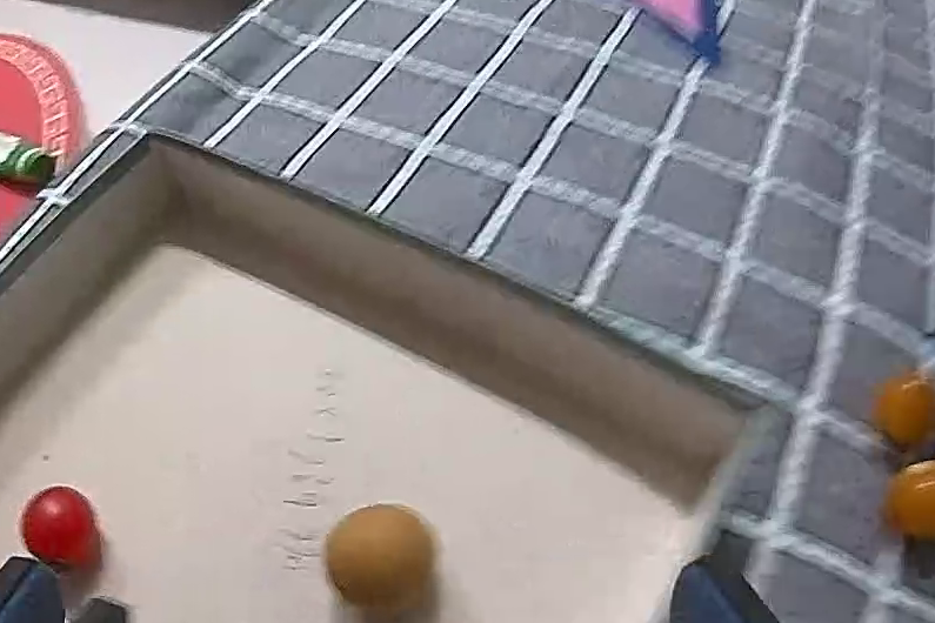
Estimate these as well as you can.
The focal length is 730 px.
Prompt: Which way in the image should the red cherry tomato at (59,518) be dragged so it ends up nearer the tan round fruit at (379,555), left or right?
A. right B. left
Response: A.

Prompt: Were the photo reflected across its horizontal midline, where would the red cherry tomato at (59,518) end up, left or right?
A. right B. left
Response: B.

